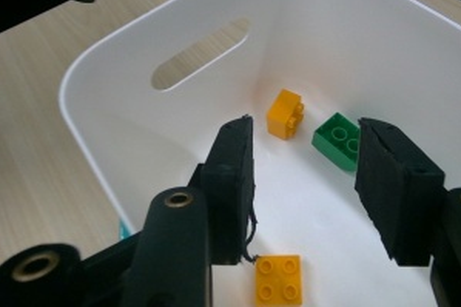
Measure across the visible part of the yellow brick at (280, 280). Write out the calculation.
Actual size ≈ 3.1 cm
Endpoints: (255, 280), (301, 280)
Size in the image = 301 - 255 = 46 px
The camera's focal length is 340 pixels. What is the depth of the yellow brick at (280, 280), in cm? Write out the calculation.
Depth = focal length · actual size / size in the image = 340 · 3.1 / 46 = 22.9 cm
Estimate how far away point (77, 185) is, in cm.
29.5
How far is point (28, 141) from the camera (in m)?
0.32
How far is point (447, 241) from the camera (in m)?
0.07
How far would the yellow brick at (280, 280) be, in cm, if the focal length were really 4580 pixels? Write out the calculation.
Depth = focal length · actual size / size in the image = 4580 · 3.1 / 46 = 308.7 cm
